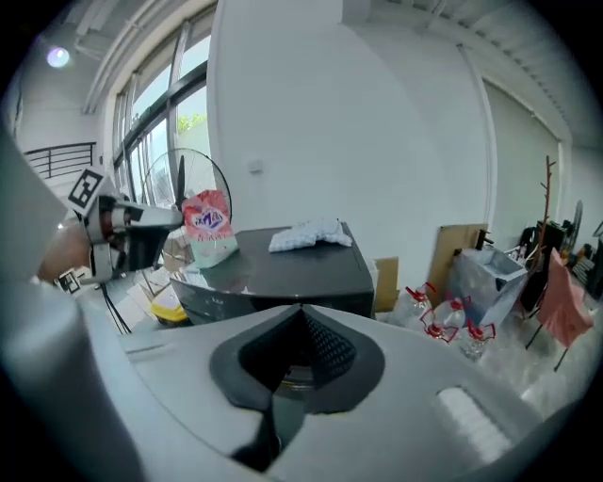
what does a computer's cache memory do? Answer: It keeps frequently used data close to the processor so it can be accessed faster.
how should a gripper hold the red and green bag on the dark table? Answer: gently, by its upper part
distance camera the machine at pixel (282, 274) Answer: 13.0 inches.
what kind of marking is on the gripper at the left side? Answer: black and white square fiducial tags
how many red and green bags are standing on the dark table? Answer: one
